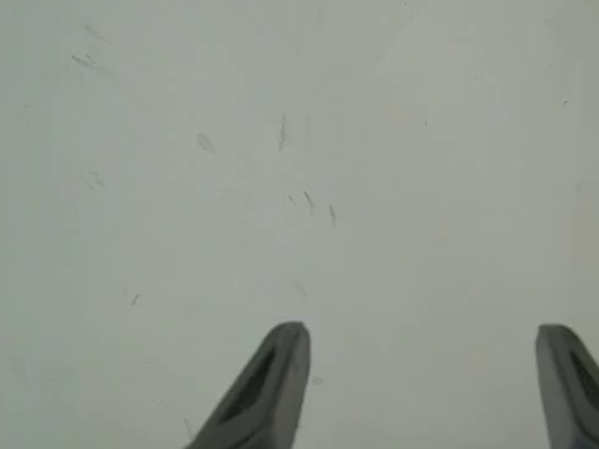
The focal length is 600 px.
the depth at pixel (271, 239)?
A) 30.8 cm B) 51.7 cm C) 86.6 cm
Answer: B
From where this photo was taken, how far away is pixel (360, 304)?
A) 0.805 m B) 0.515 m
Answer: B
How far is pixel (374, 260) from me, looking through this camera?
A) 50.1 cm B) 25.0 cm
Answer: A
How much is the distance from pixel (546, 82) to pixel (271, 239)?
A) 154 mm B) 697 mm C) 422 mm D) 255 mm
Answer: D
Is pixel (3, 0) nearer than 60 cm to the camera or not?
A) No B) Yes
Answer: B
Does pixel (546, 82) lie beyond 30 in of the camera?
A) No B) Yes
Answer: A
